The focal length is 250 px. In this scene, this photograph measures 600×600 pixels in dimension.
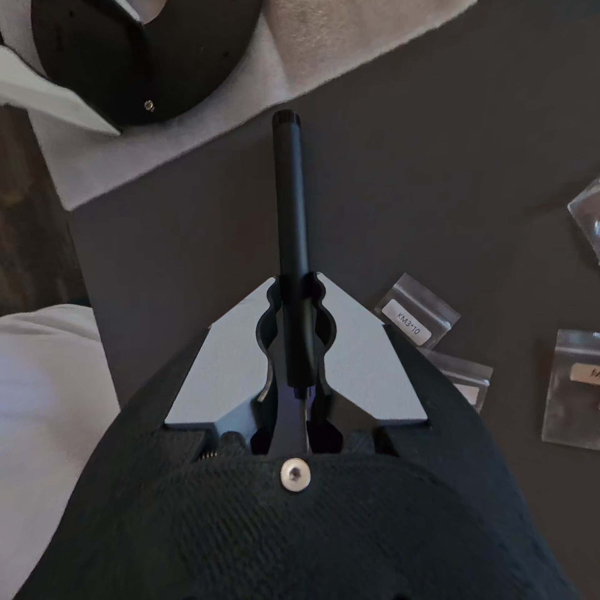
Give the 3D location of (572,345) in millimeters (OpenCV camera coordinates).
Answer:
(145, 24, 134)

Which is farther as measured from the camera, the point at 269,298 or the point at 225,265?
the point at 225,265

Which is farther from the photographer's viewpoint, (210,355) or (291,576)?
(210,355)

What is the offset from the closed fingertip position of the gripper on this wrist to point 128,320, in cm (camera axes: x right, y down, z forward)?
(-11.7, 2.7, 2.0)

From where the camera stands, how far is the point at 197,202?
164 millimetres

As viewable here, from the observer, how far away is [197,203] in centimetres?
16.4

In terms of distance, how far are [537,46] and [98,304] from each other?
304 mm

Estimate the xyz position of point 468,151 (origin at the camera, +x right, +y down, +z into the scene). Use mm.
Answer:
(94, -83, 140)

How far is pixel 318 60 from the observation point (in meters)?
0.148

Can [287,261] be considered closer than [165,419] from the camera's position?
No

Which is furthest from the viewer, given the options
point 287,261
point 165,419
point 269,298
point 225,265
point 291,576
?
point 225,265

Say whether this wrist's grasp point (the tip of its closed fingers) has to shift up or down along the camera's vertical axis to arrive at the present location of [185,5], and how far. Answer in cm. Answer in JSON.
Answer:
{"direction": "up", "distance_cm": 16.5}

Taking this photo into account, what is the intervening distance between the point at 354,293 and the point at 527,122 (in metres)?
0.130

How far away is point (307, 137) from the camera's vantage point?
153 mm

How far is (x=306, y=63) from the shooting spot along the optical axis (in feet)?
0.491

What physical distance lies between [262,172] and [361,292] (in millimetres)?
96

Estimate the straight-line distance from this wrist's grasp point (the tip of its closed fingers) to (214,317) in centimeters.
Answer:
6.1

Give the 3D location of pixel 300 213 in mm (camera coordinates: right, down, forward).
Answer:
(0, -48, 139)

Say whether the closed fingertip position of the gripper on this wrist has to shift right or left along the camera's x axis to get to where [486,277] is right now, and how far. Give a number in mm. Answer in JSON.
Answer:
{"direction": "right", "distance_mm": 106}

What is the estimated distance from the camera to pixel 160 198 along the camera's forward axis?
167mm

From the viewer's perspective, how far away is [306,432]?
0.154 meters

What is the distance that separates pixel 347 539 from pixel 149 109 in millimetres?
218

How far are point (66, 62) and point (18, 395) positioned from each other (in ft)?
0.799

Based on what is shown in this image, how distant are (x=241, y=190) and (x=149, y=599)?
0.168 meters

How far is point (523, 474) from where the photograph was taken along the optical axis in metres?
0.139

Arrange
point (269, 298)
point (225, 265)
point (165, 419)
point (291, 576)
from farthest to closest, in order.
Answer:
point (225, 265), point (269, 298), point (165, 419), point (291, 576)

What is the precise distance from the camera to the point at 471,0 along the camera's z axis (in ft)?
0.445
